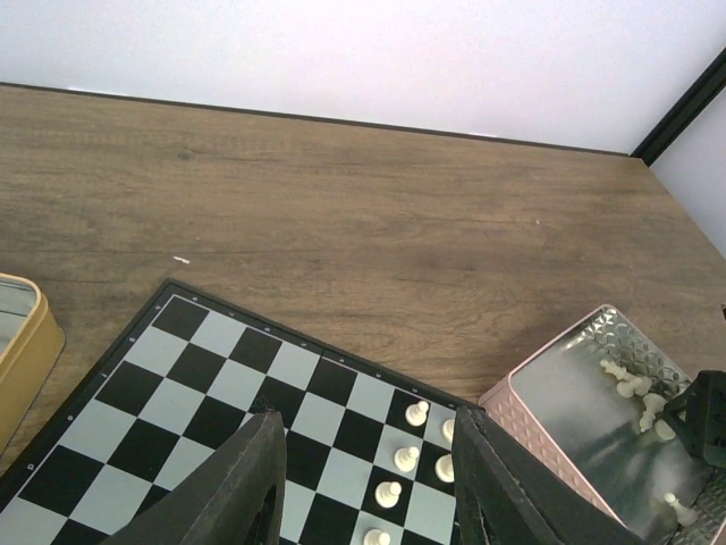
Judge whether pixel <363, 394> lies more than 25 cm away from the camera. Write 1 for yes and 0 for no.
1

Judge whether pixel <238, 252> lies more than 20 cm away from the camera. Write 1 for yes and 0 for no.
1

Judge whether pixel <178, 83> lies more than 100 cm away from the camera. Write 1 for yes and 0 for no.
0

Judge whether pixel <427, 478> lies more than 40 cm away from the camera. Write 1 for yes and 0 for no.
0

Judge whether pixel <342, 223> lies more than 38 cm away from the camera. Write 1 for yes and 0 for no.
1

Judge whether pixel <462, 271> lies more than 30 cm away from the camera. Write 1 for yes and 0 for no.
1

